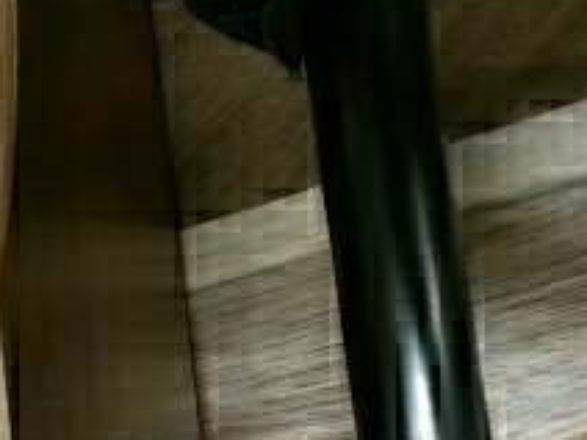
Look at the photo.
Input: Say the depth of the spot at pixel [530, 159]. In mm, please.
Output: 197
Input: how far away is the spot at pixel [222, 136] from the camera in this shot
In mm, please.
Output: 207
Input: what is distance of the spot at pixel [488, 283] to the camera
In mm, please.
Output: 196
